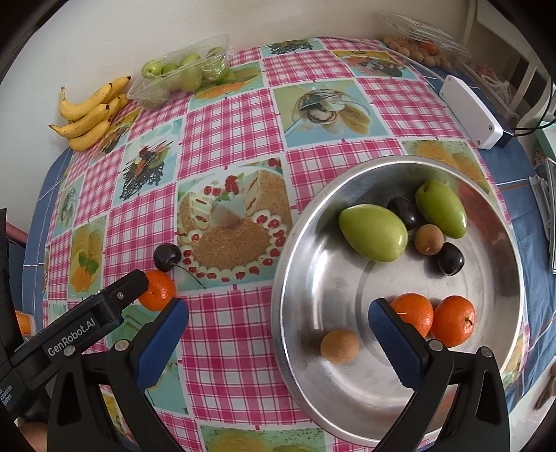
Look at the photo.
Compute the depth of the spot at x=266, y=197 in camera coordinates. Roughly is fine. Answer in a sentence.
The estimated depth of the spot at x=266, y=197 from the camera is 19 cm.
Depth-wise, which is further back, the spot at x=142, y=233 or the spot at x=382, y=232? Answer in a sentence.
As for the spot at x=142, y=233 and the spot at x=382, y=232, the farther away is the spot at x=142, y=233.
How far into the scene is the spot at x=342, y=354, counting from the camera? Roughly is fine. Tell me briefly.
The spot at x=342, y=354 sits 12 cm from the camera.
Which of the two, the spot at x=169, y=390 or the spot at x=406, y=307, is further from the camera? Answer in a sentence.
Ranking the spot at x=169, y=390 and the spot at x=406, y=307 by depth, the farther comes out as the spot at x=169, y=390.
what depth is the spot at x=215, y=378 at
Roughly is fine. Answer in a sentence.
The spot at x=215, y=378 appears at a camera distance of 15 cm.
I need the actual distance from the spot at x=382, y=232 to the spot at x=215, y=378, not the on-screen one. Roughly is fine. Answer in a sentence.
The spot at x=215, y=378 lies at a distance from the spot at x=382, y=232 of about 17 cm.
